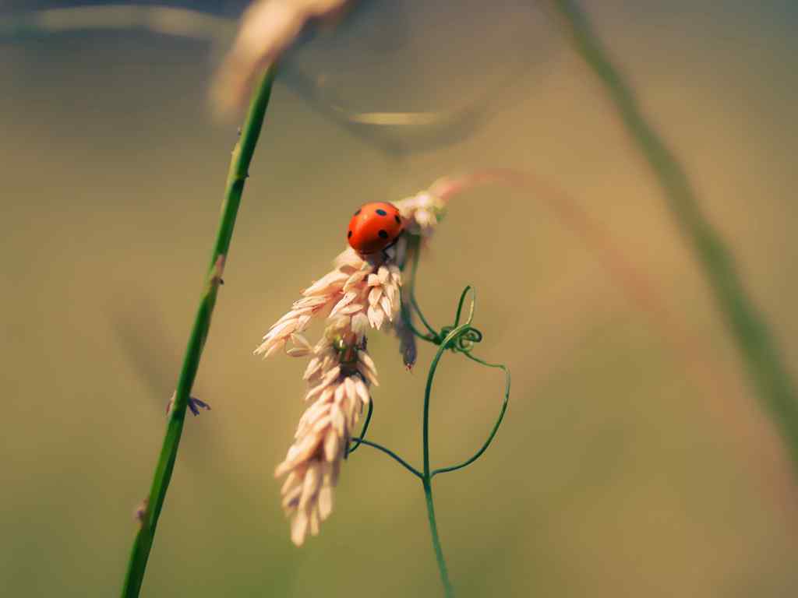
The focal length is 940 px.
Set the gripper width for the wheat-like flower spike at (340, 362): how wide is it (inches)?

0.6 inches.

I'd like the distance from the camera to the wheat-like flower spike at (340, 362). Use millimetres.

89 millimetres.

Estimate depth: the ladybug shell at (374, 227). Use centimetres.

10.4 centimetres.

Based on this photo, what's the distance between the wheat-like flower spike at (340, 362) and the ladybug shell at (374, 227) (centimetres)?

2.0 centimetres.

